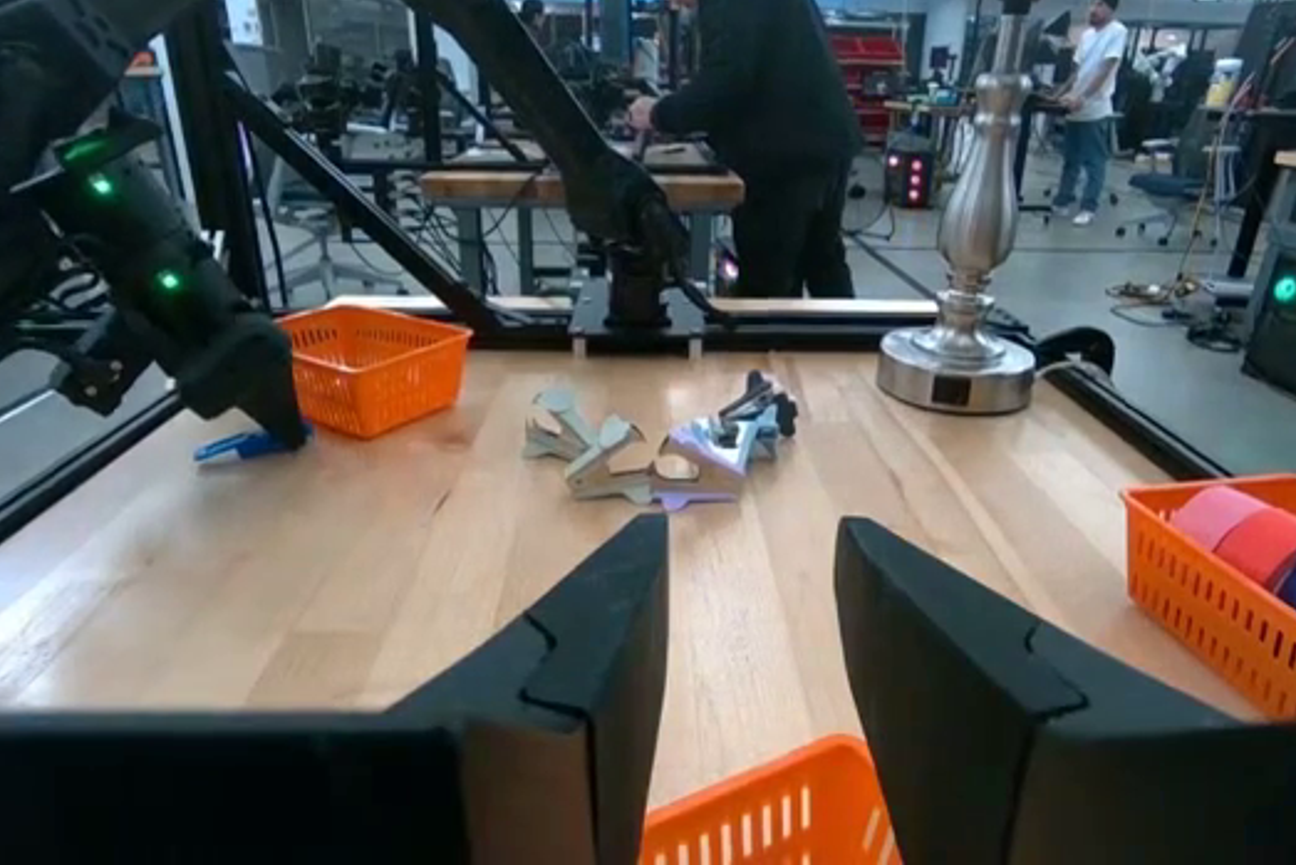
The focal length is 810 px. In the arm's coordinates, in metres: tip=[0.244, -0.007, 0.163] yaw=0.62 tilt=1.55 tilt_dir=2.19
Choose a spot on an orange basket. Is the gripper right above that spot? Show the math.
Orange basket: pixel (1292, 667)
Where the gripper would land: below the image
Error right in the image ≈ 0.237 m
Error up in the image ≈ 0.170 m
Image right, in the arm's axes = (cos(yaw), sin(yaw)) = (cos(0.62), sin(0.62)) = (0.814, 0.581)
Image up, in the arm's axes = (-sin(yaw), cos(yaw)) = (-0.581, 0.814)
Move = error right × image right + error up × image up = 0.237 × (0.814, 0.581) + 0.170 × (-0.581, 0.814) = (0.094, 0.276) m
New position = tip + move = (0.244, -0.007) + (0.094, 0.276) = (0.338, 0.269) m
Length of the move = √(0.094² + 0.276²) = 0.292 m
Lined up (within 0.02 m)? 0.292 ≥ 0.02, so no
